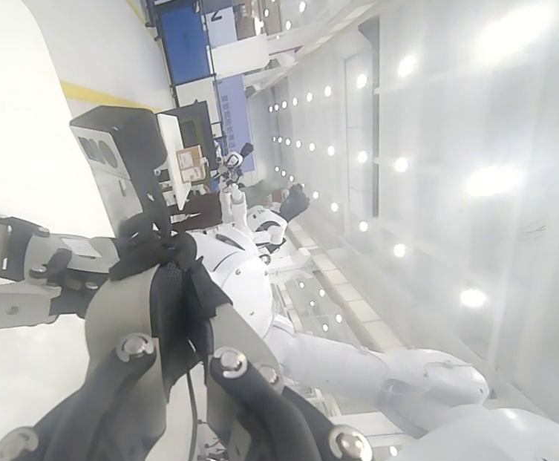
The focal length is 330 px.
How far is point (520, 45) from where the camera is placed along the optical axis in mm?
4652

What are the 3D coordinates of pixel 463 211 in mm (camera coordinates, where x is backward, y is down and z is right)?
(-5256, -158, 2258)

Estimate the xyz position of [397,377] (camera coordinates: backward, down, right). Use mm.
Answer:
(-572, 241, 178)

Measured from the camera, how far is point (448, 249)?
546.9cm

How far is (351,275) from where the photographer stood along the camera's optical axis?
662.5cm

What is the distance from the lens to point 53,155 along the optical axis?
50.2cm

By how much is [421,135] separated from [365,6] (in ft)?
7.099

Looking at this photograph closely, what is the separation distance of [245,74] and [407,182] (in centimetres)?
337.3

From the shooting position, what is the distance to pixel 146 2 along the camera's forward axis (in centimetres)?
515.1

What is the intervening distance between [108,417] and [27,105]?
585mm

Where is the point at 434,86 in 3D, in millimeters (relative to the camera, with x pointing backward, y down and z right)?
(-5492, -1839, 1894)

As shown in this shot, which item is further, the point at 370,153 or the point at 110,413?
the point at 370,153

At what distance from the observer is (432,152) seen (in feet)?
18.278

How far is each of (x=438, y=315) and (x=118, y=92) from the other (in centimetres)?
533.4

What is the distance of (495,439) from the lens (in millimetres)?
402

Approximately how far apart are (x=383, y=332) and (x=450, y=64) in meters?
3.799

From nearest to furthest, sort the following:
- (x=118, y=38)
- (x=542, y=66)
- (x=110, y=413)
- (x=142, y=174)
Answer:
1. (x=110, y=413)
2. (x=142, y=174)
3. (x=118, y=38)
4. (x=542, y=66)

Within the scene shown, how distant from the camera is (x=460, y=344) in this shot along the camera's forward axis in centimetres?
539.7

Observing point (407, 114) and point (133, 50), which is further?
point (407, 114)

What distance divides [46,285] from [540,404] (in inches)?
228.36

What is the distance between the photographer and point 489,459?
381 mm

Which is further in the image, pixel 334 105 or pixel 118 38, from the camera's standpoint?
pixel 334 105

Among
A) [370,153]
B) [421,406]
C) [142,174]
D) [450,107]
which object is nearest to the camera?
[142,174]
